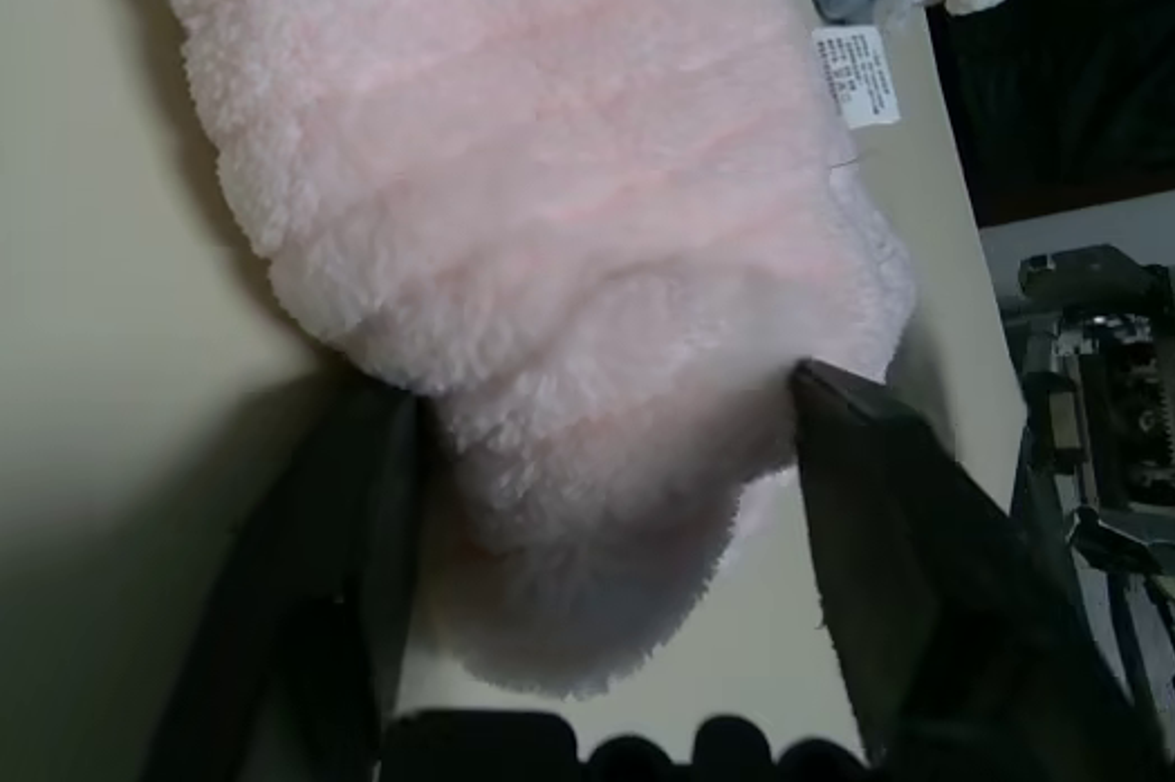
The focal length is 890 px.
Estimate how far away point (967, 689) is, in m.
0.07
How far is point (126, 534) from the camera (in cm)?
9.0
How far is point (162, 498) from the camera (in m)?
0.09
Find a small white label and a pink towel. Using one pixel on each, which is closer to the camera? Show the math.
Small white label: pixel (850, 52), depth ≈ 21.4 cm
Pink towel: pixel (516, 113), depth ≈ 11.4 cm
Compare the depths: 11.4 < 21.4
Closer: pink towel
